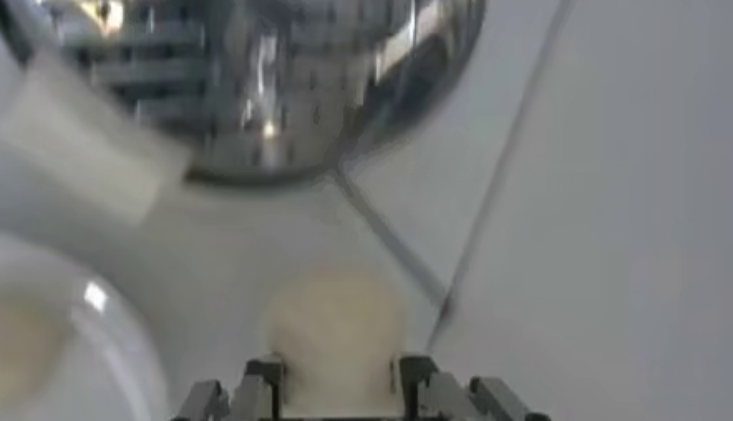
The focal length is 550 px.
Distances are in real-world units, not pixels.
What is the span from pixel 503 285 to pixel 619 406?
21.4 centimetres

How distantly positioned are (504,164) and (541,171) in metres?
0.047

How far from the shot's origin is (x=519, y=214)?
615mm

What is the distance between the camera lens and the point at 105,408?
0.398m

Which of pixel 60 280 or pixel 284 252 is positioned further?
pixel 284 252

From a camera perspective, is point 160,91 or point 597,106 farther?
point 597,106

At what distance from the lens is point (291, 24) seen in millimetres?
364

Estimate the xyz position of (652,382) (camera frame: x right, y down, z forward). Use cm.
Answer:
(33.9, 20.5, 67.5)

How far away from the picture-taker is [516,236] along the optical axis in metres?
0.611

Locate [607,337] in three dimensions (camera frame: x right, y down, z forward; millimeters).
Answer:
(275, 146, 650)

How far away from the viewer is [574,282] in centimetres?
63.8

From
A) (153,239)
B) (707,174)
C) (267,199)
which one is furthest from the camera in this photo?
(707,174)

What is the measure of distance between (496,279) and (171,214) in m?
0.339

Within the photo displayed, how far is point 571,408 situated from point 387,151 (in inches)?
13.75

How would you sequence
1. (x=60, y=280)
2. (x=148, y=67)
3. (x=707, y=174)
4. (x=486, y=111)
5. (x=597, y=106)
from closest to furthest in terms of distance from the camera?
(x=148, y=67), (x=60, y=280), (x=486, y=111), (x=597, y=106), (x=707, y=174)

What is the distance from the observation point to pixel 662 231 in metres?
0.711

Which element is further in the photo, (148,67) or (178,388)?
(178,388)

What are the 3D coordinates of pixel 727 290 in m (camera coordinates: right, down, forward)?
(0.469, 0.106, 0.755)

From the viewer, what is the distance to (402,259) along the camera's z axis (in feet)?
1.792

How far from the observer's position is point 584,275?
645mm

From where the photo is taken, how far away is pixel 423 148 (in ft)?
1.884

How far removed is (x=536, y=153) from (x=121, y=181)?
0.479 m

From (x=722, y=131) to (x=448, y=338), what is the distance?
0.510m
